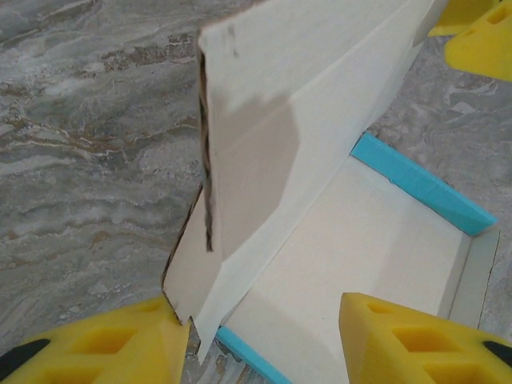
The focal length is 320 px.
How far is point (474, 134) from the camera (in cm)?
35.3
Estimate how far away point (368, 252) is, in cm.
24.2
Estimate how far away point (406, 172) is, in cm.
27.1
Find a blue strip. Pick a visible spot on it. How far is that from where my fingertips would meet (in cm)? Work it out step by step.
Where the fingertips would meet: at (264, 310), depth ≈ 9.3 cm
Blue strip: at (429, 190), depth ≈ 26.9 cm
Ahead = object depth − fingertip depth = 26.9 − 9.3 = 17.6 cm
Right of the fingertips ≈ 14.5 cm
Down from the fingertips ≈ -3.7 cm
Total distance = √(ahead² + right² + down²) = √(17.6² + 14.5² + (-3.7)²) = 23.1 cm
